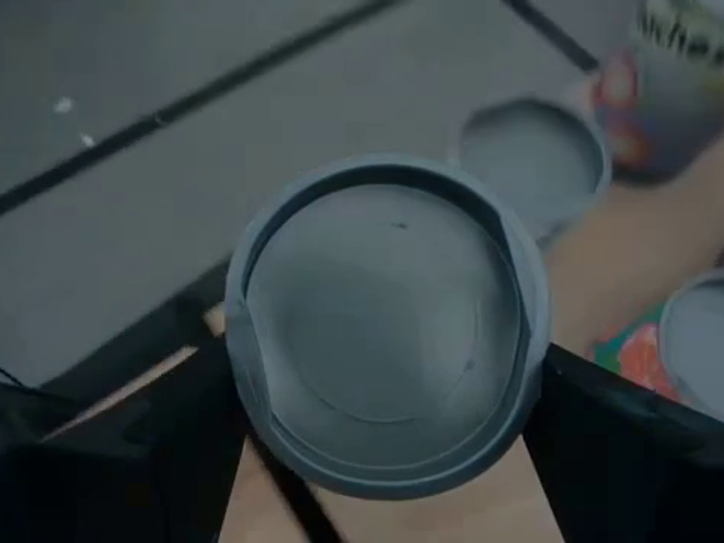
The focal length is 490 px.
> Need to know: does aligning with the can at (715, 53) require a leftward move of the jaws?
No.
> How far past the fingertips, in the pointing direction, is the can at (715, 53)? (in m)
0.111 m.
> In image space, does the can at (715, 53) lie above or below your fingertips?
Above.
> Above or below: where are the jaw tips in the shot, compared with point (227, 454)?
Above.
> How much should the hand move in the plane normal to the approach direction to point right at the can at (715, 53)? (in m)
Right: 0.134 m / up: 0.073 m.
